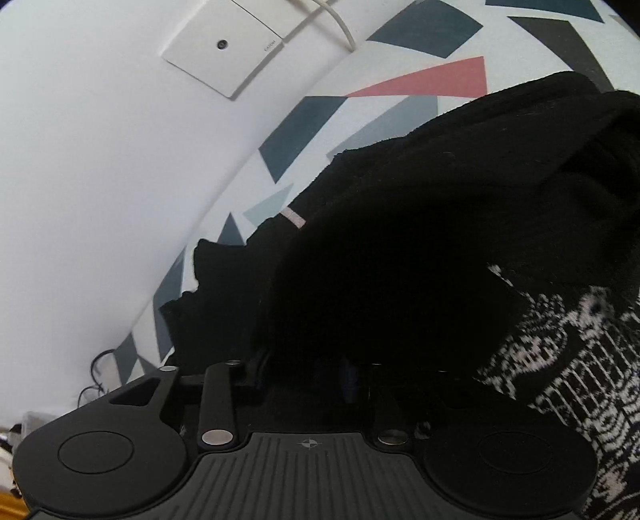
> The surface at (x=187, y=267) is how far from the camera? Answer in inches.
13.6
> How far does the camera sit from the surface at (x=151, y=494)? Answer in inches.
1.4
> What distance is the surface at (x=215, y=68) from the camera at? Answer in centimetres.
24.0
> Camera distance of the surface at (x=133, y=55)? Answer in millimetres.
193
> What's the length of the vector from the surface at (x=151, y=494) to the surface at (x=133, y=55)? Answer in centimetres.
32.6
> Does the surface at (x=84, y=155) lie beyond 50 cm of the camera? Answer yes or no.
No
